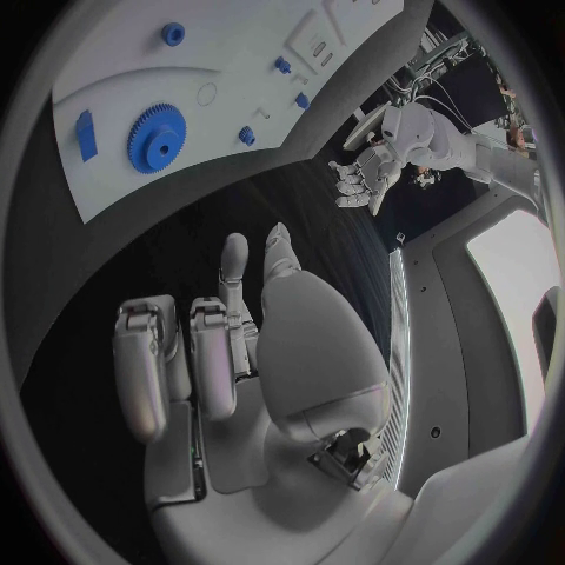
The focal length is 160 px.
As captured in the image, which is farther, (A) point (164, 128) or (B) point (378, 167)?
(B) point (378, 167)

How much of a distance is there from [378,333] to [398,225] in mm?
2159

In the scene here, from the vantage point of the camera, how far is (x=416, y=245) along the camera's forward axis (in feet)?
7.271

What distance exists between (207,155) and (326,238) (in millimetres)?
1064

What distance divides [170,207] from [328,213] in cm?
132.5

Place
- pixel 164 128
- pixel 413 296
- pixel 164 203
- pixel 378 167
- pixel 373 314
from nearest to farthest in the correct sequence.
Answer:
pixel 164 128
pixel 164 203
pixel 378 167
pixel 373 314
pixel 413 296

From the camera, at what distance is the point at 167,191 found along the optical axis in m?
0.179

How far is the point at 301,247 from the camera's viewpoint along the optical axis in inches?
35.40

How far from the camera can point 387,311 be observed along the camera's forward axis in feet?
5.722

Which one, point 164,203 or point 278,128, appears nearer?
point 164,203

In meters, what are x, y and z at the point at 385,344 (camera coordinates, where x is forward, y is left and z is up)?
(1.411, -1.152, -0.532)

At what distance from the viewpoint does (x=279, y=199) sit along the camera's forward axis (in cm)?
86.6

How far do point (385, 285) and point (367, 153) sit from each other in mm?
2184

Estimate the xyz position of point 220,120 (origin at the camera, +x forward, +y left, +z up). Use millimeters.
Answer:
(152, 73, 164)

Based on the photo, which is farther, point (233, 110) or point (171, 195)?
point (171, 195)

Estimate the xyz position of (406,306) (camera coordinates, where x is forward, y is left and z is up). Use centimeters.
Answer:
(169.1, -172.6, -26.0)

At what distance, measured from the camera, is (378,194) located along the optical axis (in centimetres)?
24.3

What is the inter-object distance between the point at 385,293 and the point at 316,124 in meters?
2.074

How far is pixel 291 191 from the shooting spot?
38.67 inches

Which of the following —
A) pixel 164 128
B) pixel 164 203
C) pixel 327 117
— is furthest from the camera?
pixel 327 117

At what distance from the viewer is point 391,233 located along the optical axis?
259.8cm

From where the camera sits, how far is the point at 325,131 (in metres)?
0.460

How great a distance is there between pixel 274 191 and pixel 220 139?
0.722 meters
